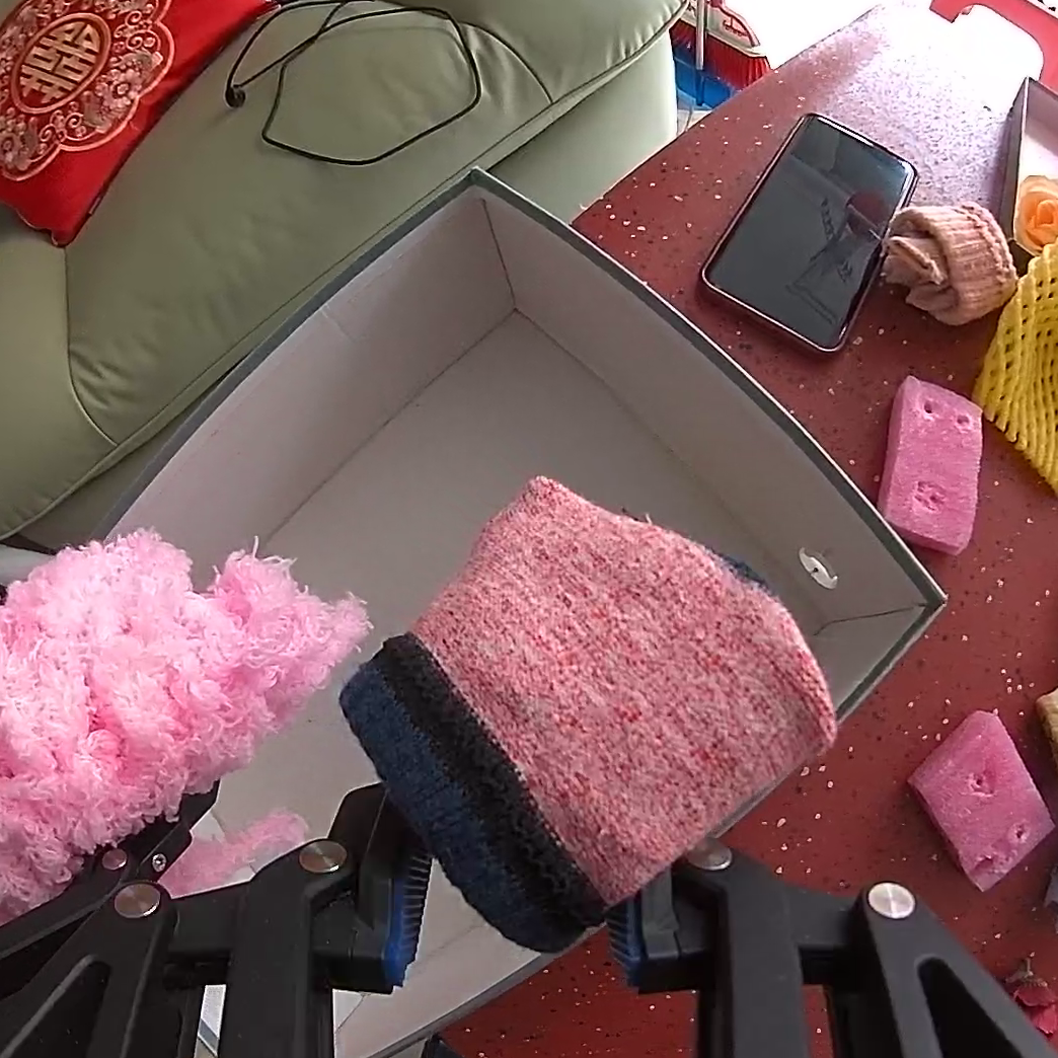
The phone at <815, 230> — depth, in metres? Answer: Estimated at 0.250 metres.
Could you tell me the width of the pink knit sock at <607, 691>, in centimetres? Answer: The pink knit sock at <607, 691>: about 5.5 centimetres.
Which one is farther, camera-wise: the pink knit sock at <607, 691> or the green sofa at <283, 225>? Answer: The green sofa is the more distant one.
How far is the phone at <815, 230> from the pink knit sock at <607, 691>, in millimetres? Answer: My estimate is 295 millimetres.
